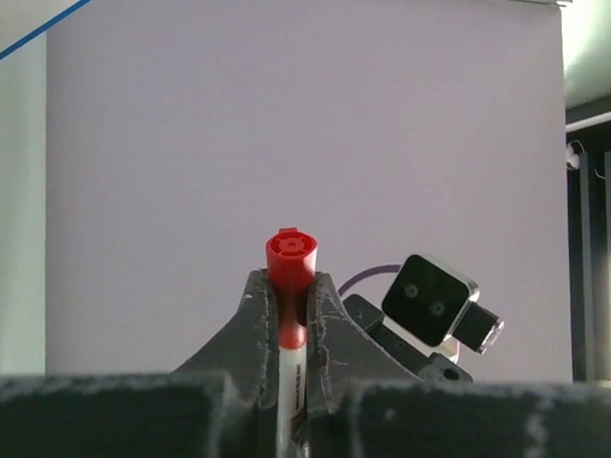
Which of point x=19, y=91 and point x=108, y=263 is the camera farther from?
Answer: Point x=108, y=263.
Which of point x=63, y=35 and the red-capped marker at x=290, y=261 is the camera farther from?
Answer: Point x=63, y=35.
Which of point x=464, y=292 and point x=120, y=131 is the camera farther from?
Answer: Point x=120, y=131.
